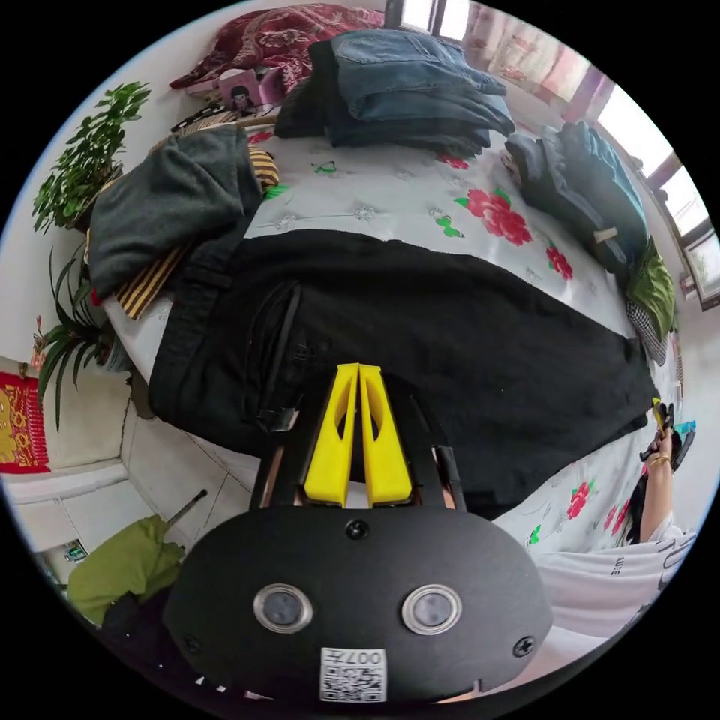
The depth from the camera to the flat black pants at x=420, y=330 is 25.5 cm.
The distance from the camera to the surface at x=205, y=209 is 19.5 cm.
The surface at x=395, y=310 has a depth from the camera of 25.7 cm.
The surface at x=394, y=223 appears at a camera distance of 31.1 cm.
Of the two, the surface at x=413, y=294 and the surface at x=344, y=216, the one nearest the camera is the surface at x=413, y=294.
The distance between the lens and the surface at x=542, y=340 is 26.9 cm.
